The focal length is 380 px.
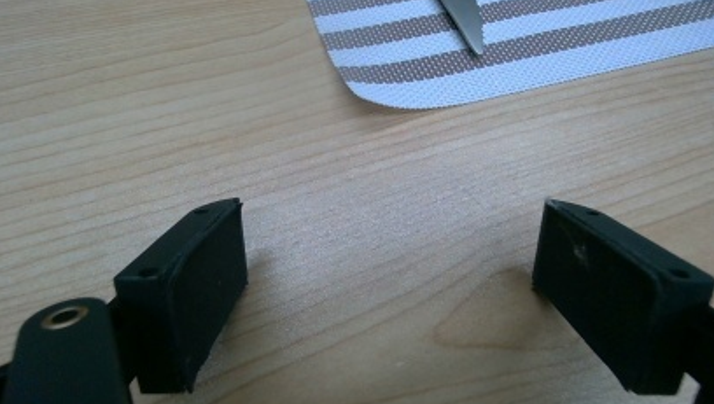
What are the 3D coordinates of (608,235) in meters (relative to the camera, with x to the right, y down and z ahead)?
(0.047, 0.006, 0.071)

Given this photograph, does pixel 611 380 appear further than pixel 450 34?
No

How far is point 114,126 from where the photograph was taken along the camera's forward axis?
0.127 m

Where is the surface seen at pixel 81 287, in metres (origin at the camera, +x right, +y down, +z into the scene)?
(-0.075, 0.023, 0.102)

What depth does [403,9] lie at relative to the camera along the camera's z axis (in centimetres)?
15.6

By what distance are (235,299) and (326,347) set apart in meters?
0.026

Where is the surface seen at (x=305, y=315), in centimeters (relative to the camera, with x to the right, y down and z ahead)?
(-1.4, 3.0, 9.9)

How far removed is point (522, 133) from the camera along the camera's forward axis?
0.420 feet

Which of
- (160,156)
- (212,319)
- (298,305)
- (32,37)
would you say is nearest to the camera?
(212,319)

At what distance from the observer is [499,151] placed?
4.89 inches

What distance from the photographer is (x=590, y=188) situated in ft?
0.389

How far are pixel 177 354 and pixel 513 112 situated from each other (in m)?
0.123

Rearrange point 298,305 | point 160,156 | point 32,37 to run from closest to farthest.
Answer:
point 298,305 < point 160,156 < point 32,37

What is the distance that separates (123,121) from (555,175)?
14.4cm

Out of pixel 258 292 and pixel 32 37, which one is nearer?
pixel 258 292

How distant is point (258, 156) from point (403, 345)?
0.072 metres

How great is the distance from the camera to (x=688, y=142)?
5.01 inches

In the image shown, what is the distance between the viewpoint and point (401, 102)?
12.8cm

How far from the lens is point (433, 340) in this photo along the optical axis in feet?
0.317

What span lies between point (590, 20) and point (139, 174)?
0.181 metres

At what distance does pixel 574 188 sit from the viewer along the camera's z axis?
119mm

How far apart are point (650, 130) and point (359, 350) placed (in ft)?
0.401

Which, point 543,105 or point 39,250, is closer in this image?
point 39,250
